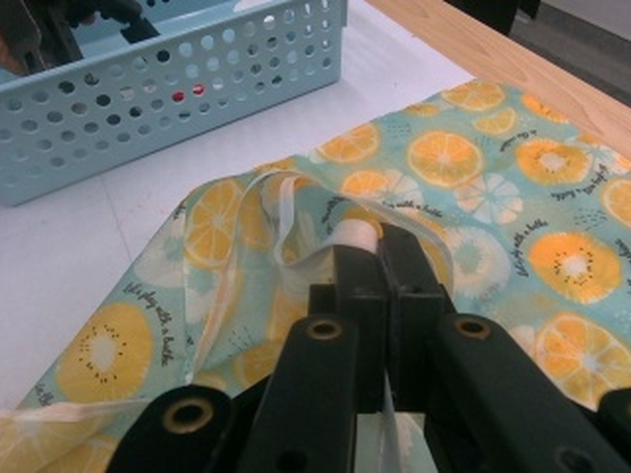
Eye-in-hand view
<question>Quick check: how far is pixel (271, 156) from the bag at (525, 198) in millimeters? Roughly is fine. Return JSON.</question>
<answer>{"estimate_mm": 174}</answer>
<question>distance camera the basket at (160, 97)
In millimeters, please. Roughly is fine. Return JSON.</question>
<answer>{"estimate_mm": 289}</answer>
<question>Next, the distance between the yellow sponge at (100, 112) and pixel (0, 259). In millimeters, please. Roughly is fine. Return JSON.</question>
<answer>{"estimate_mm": null}</answer>
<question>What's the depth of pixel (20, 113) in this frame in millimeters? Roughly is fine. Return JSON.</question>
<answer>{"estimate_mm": 253}</answer>
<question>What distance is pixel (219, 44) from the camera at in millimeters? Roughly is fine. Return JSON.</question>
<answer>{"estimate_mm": 281}</answer>
